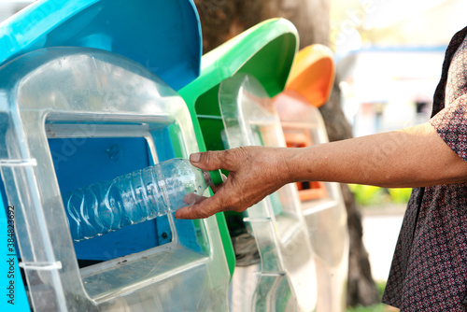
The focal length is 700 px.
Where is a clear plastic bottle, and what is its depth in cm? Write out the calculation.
Location: (134, 197)
Edges: (69, 218), (217, 171)
Apparent size = √((217 − 69)² + (218 − 171)²) = 155 px
True size ≈ 20.0 cm
Depth = focal length × true size ÷ apparent size = 700 × 20.0 ÷ 155 = 90.3 cm
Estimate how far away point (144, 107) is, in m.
0.85
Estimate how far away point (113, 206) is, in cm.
89.0
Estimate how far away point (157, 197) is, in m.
0.92
